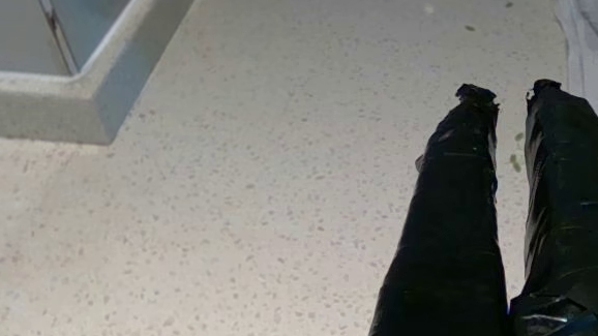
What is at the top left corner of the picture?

It looks like part of a sink or basin with a raised, speckled pale rim.

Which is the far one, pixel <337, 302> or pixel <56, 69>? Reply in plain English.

Pixel <56, 69> is farther.

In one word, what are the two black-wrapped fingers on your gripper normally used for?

Grasping

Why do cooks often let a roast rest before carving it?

To keep it juicy

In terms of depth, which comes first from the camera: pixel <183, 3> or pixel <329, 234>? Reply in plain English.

The closer one is pixel <329, 234>.

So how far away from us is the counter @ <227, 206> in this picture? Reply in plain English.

I'd estimate 42.7 centimeters.

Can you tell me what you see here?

Two black-wrapped gripper fingers reach over a pale speckled surface, with part of what looks like a sink at the top left and something whitish at the right edge.

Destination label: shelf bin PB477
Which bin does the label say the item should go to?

Bin PB477

